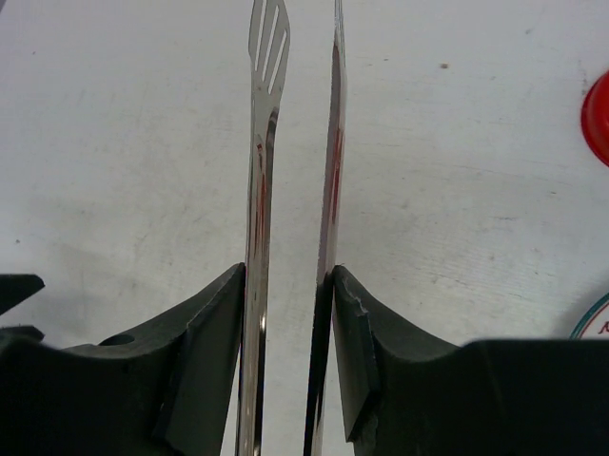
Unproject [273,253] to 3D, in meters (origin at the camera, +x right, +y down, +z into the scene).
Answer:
(-0.029, 0.018, 0.351)

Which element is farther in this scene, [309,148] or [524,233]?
[309,148]

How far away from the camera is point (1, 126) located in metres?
0.533

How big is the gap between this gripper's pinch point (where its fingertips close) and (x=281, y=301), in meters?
0.193

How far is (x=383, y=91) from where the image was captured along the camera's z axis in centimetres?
35.5

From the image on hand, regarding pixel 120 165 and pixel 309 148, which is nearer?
pixel 309 148

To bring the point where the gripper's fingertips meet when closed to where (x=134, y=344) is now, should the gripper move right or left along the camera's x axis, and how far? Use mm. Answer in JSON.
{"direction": "left", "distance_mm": 27}

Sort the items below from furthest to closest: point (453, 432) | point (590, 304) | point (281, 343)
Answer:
point (281, 343)
point (590, 304)
point (453, 432)

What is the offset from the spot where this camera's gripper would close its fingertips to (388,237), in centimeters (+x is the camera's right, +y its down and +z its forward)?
(7.8, -1.4, 17.1)

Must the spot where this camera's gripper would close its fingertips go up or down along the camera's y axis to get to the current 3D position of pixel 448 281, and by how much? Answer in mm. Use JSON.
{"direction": "down", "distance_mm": 22}

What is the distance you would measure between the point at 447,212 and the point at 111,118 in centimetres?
41.4

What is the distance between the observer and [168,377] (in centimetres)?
6.5

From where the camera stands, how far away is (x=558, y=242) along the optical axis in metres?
0.279

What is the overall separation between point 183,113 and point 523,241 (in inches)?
14.63

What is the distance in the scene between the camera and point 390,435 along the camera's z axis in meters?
0.062

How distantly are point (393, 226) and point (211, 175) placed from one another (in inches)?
7.80

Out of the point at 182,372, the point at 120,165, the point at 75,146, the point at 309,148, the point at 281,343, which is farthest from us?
the point at 75,146

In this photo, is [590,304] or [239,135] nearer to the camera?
[590,304]

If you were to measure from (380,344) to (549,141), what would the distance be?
30.6 centimetres

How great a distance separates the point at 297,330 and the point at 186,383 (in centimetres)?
25.9

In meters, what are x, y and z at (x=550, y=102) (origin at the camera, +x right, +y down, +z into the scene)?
(0.204, -0.109, 0.305)

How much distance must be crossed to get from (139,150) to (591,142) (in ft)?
1.460

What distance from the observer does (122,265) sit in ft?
1.324

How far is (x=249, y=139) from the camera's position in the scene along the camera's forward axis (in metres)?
0.391

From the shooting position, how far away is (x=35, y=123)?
511 mm

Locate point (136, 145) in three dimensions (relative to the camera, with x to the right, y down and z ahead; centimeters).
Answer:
(-20.0, -10.4, 44.0)

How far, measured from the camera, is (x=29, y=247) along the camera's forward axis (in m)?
0.457
